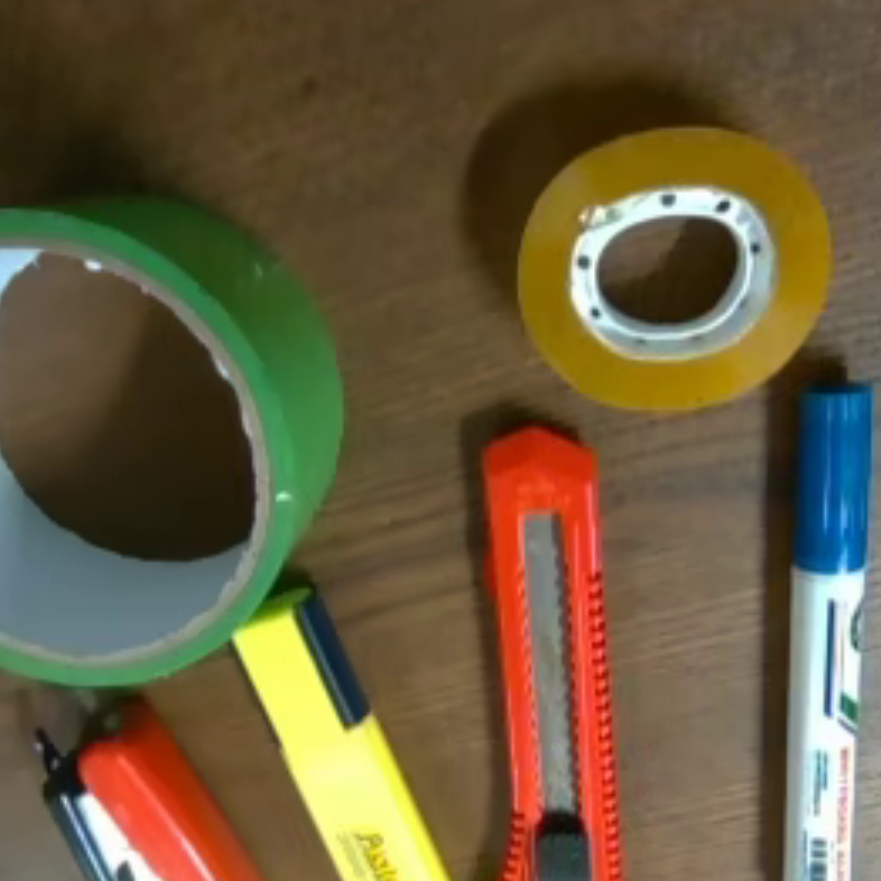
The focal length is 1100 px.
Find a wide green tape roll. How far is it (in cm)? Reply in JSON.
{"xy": [89, 617], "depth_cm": 22.9}
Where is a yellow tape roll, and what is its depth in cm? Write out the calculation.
Location: (670, 173)
Edges: (519, 269), (828, 269)
Span in the image = 828 − 519 = 309 px
True span ≈ 5.7 cm
Depth = focal length × true span / span in the image = 1100 × 5.7 / 309 = 20.3 cm
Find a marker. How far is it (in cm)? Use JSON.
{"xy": [835, 408], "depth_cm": 21.6}
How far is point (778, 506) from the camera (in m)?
0.24
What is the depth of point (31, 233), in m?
0.18
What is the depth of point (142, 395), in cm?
24.3
